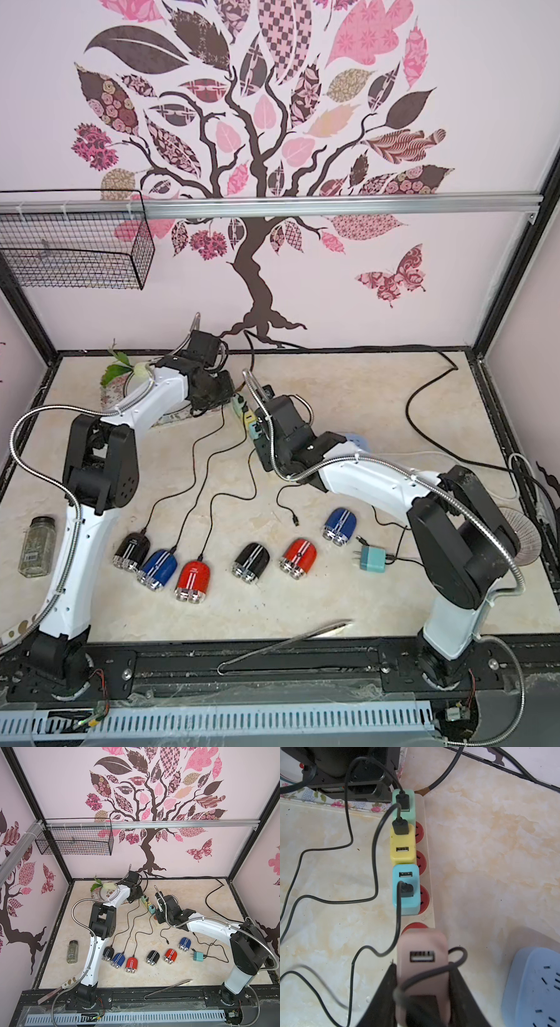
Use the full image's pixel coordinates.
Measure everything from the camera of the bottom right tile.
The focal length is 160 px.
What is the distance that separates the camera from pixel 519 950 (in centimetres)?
21.8

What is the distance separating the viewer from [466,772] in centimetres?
31.4

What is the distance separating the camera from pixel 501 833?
0.902ft

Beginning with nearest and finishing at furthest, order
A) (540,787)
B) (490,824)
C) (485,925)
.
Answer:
(485,925), (490,824), (540,787)

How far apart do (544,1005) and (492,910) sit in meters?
0.11

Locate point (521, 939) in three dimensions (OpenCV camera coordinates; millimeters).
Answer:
(139, 66, 225)

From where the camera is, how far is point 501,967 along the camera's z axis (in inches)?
8.38

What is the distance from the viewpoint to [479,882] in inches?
9.68

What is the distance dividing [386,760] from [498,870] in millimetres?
205

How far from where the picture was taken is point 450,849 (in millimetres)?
260

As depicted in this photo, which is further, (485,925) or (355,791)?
(485,925)

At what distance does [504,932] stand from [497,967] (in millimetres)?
43

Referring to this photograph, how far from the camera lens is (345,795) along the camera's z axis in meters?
0.17

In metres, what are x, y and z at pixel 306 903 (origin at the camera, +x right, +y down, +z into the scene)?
(-0.151, 0.020, 0.224)

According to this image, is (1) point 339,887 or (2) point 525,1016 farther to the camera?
(1) point 339,887

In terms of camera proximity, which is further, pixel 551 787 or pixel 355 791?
pixel 551 787

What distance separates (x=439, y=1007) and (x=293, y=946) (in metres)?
0.21

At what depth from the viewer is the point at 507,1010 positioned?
186 mm

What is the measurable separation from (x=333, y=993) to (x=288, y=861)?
0.590 feet

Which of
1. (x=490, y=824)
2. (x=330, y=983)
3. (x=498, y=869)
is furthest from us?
(x=490, y=824)

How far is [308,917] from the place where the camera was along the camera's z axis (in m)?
0.22

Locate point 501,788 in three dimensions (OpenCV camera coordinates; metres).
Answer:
(0.157, -0.177, 0.306)

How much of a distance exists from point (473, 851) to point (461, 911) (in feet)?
0.31
